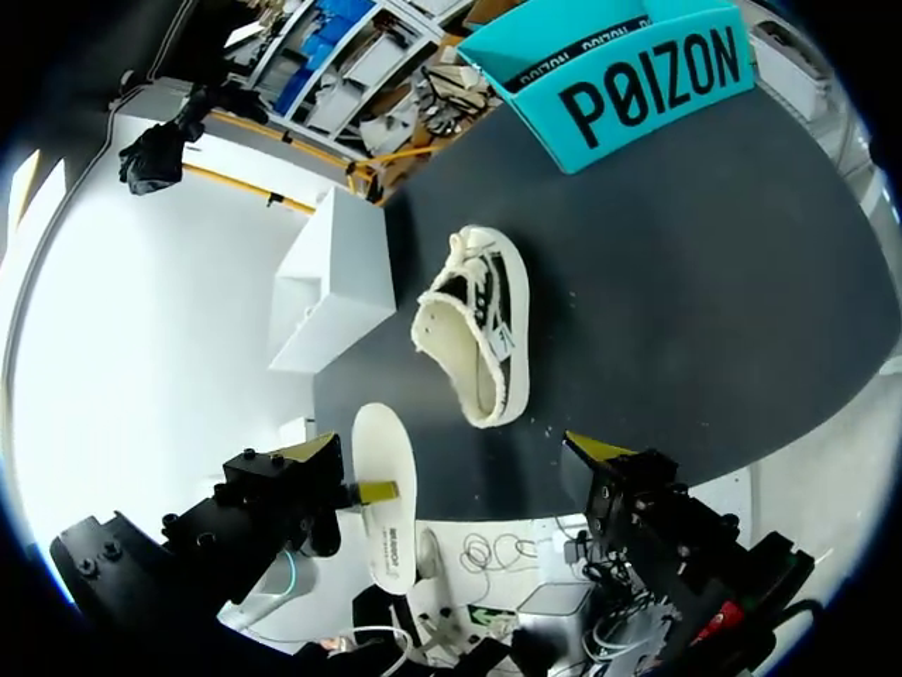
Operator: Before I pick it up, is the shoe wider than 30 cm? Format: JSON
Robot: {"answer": false}
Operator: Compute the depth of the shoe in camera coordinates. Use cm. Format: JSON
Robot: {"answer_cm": 29.8}
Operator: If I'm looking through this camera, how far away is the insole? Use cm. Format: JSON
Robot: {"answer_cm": 31.5}
